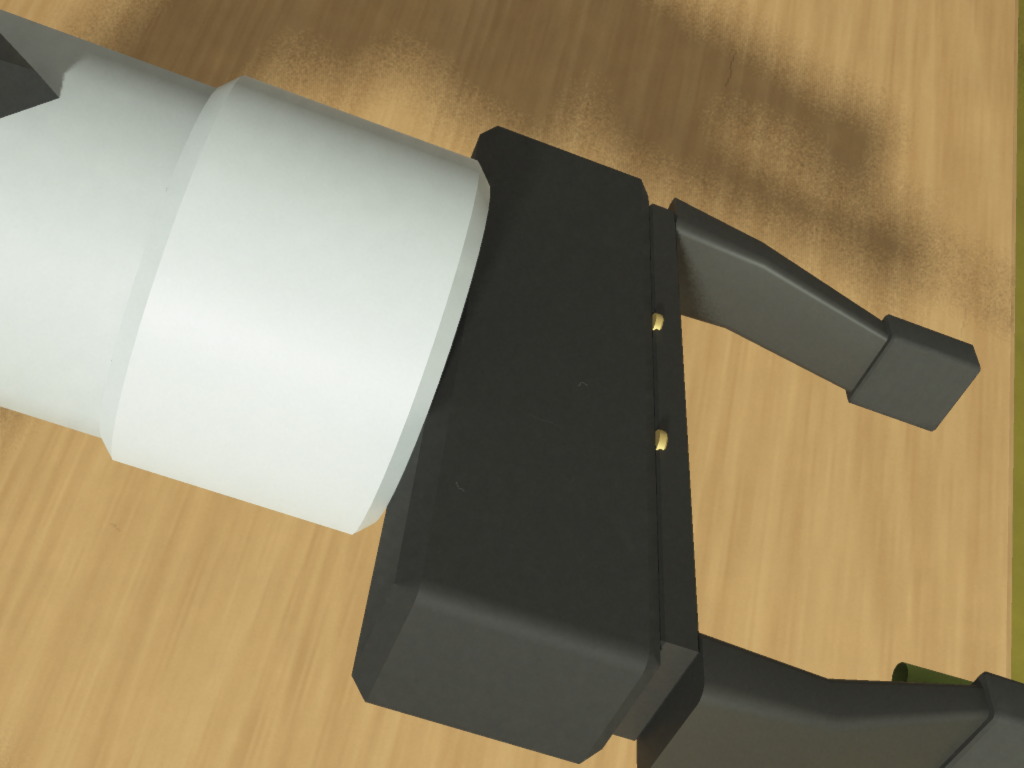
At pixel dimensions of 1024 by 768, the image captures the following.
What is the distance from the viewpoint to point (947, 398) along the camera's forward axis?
0.285 m

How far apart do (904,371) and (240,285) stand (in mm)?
152

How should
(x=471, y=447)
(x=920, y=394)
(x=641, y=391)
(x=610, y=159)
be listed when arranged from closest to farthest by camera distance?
(x=471, y=447) < (x=641, y=391) < (x=920, y=394) < (x=610, y=159)

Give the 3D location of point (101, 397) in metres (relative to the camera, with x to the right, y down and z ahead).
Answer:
(-0.063, 0.002, 0.204)

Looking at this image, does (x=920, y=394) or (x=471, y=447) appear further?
(x=920, y=394)

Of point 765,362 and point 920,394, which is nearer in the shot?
point 920,394

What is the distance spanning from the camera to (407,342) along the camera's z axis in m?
0.197

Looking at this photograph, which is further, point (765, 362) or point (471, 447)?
point (765, 362)

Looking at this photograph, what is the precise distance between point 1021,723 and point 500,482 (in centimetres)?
8.8

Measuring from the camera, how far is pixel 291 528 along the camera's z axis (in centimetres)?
42.7

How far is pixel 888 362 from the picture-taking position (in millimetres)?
280

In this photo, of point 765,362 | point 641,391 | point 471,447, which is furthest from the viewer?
point 765,362

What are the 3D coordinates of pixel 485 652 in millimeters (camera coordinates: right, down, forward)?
(-4, 36, 177)

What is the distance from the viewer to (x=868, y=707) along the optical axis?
0.190 metres

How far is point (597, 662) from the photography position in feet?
0.580

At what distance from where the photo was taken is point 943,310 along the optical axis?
465 millimetres

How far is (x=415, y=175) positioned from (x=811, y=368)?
0.118 metres

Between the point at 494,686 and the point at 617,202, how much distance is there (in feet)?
0.394

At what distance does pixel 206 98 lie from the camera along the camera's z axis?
0.686ft

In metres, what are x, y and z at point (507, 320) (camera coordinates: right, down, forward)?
(-0.001, -0.011, 0.224)

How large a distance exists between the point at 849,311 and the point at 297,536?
0.212 metres

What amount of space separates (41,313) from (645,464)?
0.094 m

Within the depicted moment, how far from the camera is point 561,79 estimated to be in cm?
53.1
